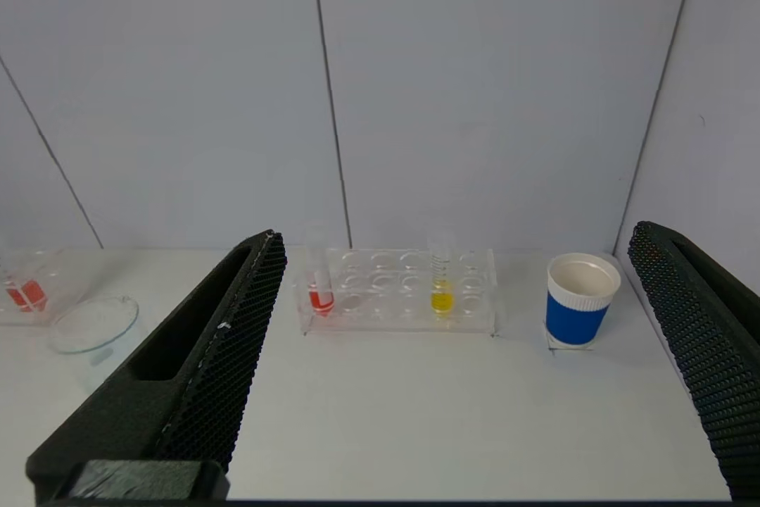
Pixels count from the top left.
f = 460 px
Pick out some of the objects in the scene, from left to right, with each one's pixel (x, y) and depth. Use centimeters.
clear glass beaker: [95, 336], 42.2 cm
tube with red liquid: [317, 274], 54.9 cm
tube with yellow liquid: [440, 241], 68.9 cm
blue and white cup: [582, 287], 50.3 cm

